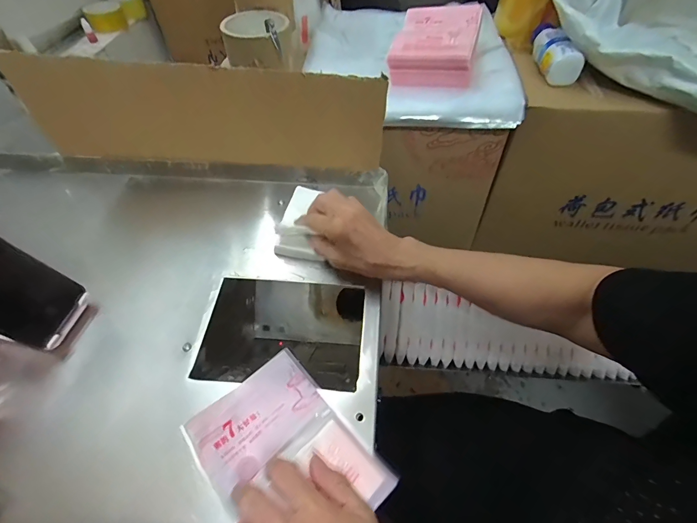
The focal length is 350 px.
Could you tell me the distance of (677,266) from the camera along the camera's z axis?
0.713 metres

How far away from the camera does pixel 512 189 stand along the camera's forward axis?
2.130ft

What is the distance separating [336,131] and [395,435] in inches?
16.97

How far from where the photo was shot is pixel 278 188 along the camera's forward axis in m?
0.518

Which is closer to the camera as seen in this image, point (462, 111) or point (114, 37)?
point (462, 111)

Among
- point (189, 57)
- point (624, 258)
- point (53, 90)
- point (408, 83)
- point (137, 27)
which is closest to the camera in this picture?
point (53, 90)

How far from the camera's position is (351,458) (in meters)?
0.310

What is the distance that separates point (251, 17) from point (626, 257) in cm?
80.8

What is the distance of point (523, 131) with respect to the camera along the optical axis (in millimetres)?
560

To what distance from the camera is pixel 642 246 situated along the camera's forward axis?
0.683 meters

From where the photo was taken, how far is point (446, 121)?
53.8 cm

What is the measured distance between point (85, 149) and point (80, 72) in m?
0.124

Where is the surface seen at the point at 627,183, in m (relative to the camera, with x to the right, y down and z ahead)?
(0.464, -0.129, 0.587)

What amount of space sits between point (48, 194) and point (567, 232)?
89.7 cm

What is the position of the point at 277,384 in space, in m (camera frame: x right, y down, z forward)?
(-0.072, 0.123, 0.354)

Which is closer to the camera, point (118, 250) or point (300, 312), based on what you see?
point (118, 250)

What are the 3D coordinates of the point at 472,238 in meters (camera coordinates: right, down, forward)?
(0.252, -0.046, 0.718)

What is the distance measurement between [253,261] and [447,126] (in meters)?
0.358

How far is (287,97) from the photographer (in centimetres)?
42.5

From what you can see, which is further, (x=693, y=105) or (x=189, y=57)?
(x=189, y=57)

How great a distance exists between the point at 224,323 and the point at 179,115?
0.289 metres

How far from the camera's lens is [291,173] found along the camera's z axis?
520 mm

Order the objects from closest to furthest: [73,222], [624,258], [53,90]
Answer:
1. [53,90]
2. [73,222]
3. [624,258]
